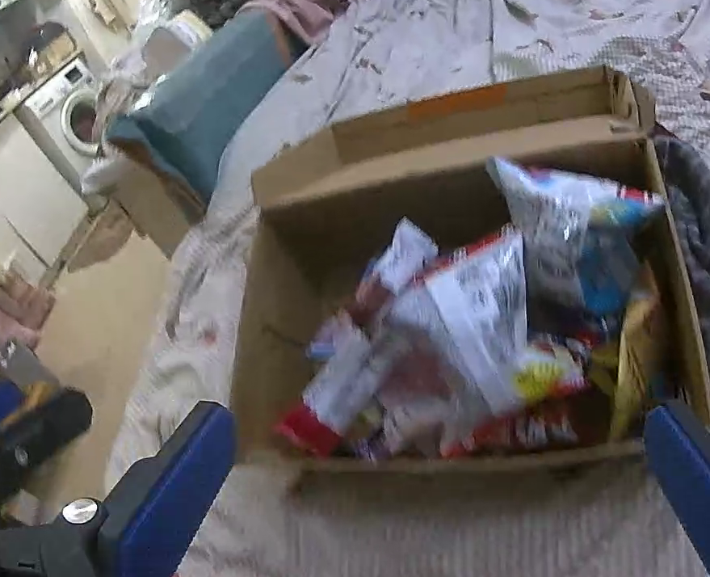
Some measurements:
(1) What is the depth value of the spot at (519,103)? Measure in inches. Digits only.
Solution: 17.1
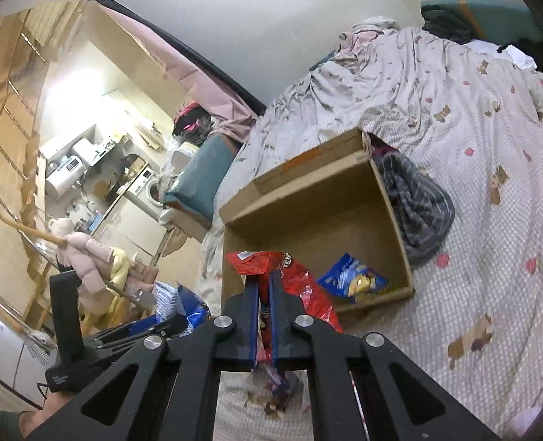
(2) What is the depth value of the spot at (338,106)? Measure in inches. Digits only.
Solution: 30.1
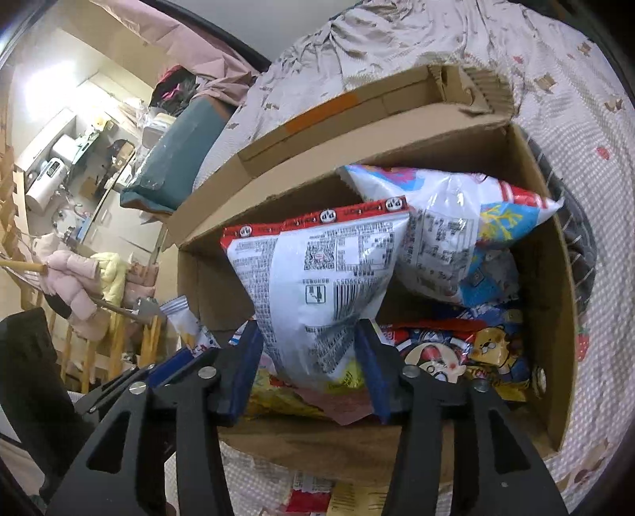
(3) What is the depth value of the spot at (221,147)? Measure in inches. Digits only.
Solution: 21.2
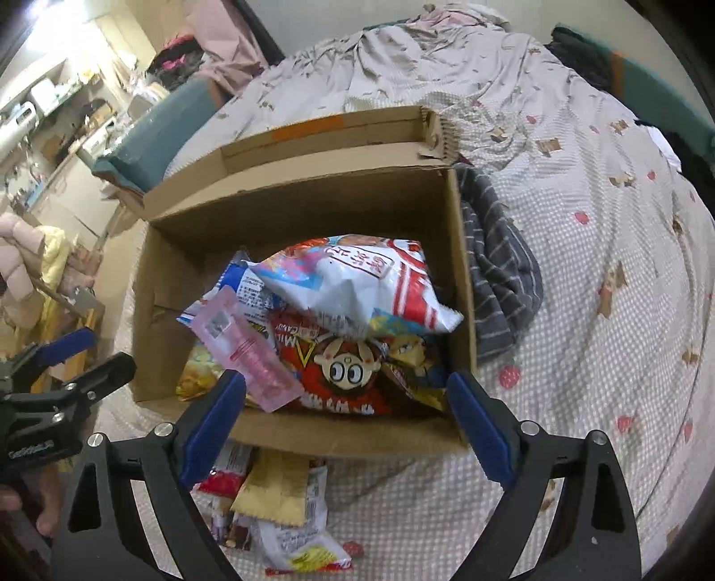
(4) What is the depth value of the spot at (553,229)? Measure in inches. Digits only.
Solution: 9.5
